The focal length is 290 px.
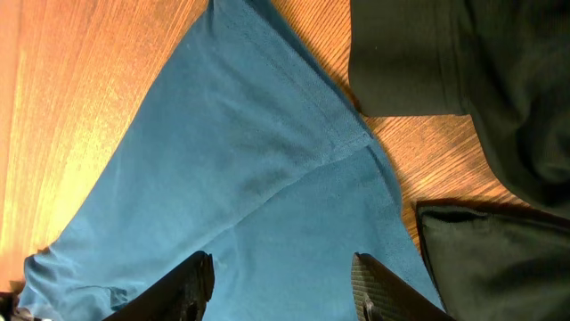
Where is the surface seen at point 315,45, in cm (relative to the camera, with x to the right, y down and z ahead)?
(2.5, -8.6, 21.9)

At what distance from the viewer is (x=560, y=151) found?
0.527ft

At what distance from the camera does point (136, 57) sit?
304mm

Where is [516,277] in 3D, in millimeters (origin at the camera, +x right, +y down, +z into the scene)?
(162, 82, 198)

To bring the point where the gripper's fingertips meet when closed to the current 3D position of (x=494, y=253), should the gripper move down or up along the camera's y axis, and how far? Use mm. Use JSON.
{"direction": "down", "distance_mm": 31}

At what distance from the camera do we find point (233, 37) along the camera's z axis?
0.24 meters

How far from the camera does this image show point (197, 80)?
0.28 m

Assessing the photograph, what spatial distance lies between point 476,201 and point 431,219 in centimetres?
3.2

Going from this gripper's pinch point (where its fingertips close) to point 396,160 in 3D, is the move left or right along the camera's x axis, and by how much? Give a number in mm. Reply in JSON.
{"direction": "right", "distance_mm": 86}

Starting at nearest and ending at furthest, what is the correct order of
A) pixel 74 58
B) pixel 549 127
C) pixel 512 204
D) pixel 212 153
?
pixel 549 127, pixel 512 204, pixel 212 153, pixel 74 58

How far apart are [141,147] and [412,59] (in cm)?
30.2

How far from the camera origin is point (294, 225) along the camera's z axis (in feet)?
0.90

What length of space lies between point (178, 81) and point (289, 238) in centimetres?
19.0

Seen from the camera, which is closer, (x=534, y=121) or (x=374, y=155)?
(x=534, y=121)

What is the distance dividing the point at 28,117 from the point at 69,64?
155 millimetres

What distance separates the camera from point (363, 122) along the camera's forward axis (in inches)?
8.59

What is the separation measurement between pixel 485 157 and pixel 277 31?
17.0 centimetres

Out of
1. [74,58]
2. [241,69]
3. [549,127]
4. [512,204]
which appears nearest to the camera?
[549,127]

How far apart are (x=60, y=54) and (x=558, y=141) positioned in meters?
0.49

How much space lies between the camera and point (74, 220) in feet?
1.54

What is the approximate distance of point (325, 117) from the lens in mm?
229

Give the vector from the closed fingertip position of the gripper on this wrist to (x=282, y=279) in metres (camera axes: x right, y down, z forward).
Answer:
(0.001, 0.090, 0.205)

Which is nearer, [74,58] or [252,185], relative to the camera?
[252,185]

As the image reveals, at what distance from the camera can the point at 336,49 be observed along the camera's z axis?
21.3 cm

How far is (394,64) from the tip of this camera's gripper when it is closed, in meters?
0.15

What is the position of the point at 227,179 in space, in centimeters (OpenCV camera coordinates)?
(-5.6, 2.1, 29.4)

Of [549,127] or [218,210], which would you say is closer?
[549,127]
